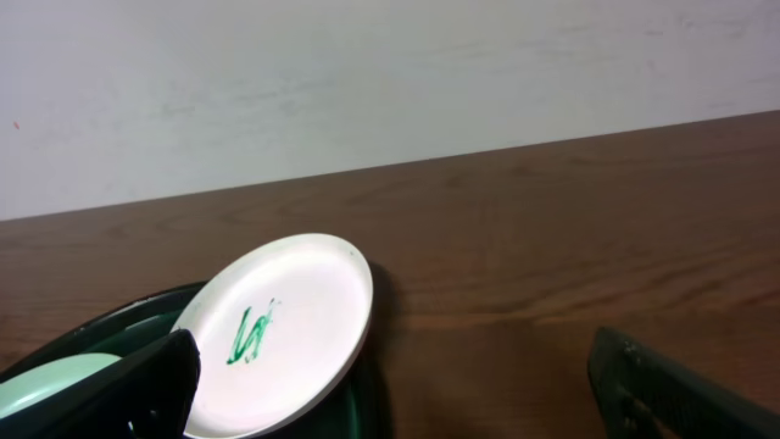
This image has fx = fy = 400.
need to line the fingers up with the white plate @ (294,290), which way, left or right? left
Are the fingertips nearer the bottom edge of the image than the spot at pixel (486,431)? no
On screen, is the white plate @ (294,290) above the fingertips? yes
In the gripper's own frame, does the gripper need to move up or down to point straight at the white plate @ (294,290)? down
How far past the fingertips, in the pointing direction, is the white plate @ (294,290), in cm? 23.4 cm
